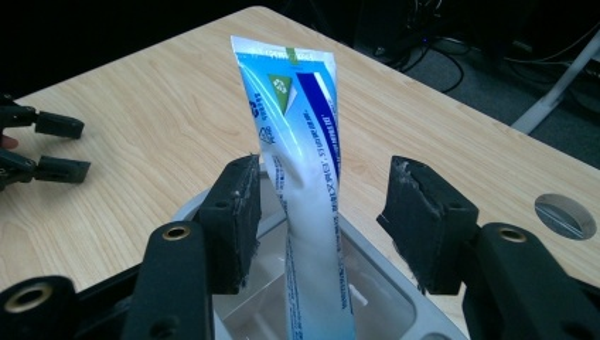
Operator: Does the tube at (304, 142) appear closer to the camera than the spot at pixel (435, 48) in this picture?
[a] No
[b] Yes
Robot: [b] Yes
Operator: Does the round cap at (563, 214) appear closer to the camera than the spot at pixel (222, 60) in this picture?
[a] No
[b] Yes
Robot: [b] Yes
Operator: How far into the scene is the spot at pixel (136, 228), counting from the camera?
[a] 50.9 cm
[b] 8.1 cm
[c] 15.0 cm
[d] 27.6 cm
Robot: [d] 27.6 cm
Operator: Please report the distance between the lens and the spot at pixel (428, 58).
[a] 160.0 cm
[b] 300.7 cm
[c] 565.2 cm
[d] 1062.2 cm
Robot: [a] 160.0 cm
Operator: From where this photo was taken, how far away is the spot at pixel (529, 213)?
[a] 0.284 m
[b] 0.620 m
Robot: [a] 0.284 m
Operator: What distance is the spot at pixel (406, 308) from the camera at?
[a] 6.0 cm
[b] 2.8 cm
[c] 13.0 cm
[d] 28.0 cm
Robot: [c] 13.0 cm
